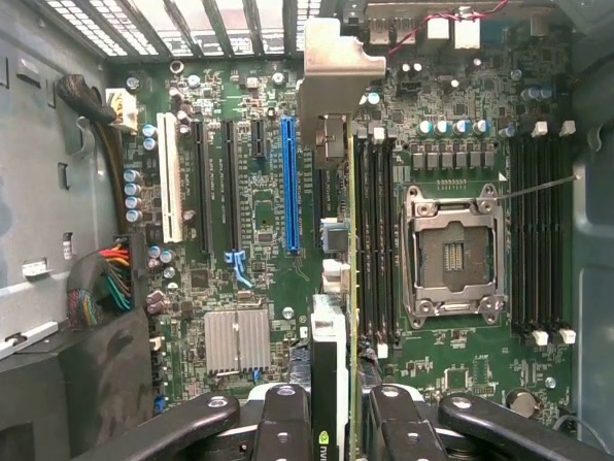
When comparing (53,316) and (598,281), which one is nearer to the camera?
(53,316)

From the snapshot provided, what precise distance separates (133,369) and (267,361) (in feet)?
0.297

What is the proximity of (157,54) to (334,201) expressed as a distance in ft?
0.502

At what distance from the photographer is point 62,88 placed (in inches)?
8.54

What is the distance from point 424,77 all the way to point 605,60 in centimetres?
11.1

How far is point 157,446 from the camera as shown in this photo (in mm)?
80

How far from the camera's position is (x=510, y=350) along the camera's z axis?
29.8 cm

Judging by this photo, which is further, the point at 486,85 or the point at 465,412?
the point at 486,85

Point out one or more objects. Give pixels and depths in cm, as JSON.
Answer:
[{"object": "motherboard", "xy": [240, 222], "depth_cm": 28.5}, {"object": "gpu", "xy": [331, 344], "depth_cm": 12.3}]

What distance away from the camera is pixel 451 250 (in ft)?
0.955

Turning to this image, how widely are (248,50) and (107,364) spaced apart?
8.18 inches

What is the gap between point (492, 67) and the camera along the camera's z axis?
28.9 cm

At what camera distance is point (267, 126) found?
0.285 metres

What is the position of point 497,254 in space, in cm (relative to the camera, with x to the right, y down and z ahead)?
(13.9, 1.7, 29.3)

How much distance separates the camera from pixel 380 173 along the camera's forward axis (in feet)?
0.941

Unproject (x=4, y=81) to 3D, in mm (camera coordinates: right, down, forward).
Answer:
(-135, -66, 181)

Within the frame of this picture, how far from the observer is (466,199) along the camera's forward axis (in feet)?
0.946

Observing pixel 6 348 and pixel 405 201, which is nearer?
pixel 6 348
